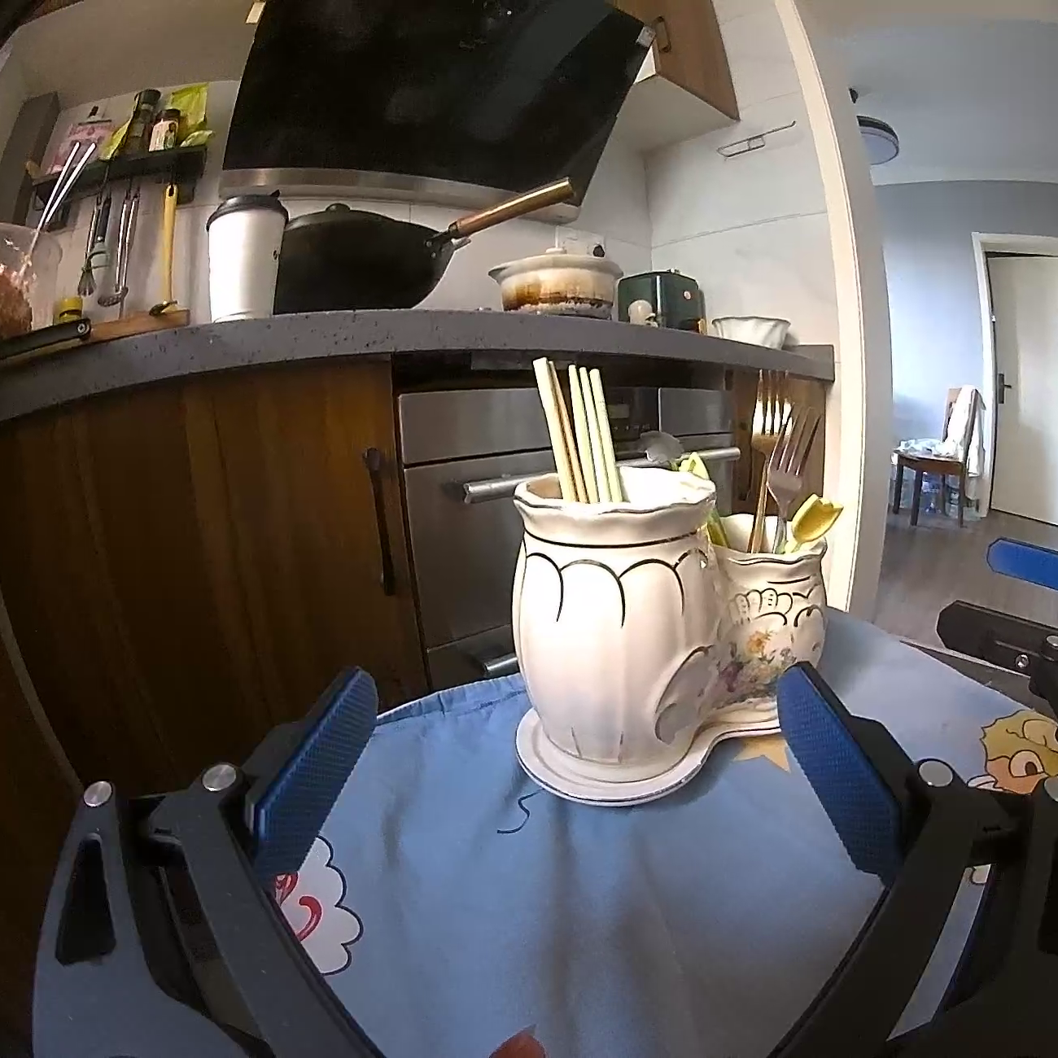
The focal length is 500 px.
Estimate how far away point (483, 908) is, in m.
0.156
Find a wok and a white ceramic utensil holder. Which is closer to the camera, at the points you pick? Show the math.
Wok: at (341, 259), depth ≈ 54.5 cm
White ceramic utensil holder: at (617, 615), depth ≈ 18.3 cm
Compare the depths: 18.3 < 54.5
Answer: white ceramic utensil holder
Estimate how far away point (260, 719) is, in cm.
43.1
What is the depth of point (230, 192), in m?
0.640
